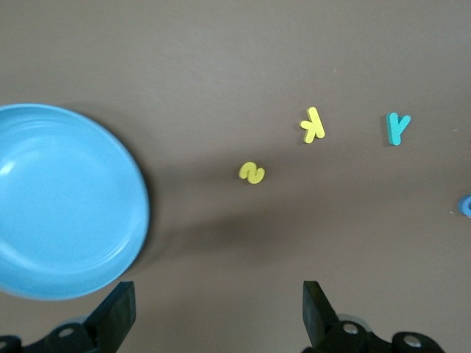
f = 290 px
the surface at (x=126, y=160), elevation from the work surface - 1.6 cm.
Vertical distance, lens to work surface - 30.0 cm.
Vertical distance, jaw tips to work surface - 15.1 cm.
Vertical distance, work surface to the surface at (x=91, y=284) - 1.6 cm.
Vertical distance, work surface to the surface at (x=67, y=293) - 2.0 cm.
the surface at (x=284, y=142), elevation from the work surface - 0.0 cm.
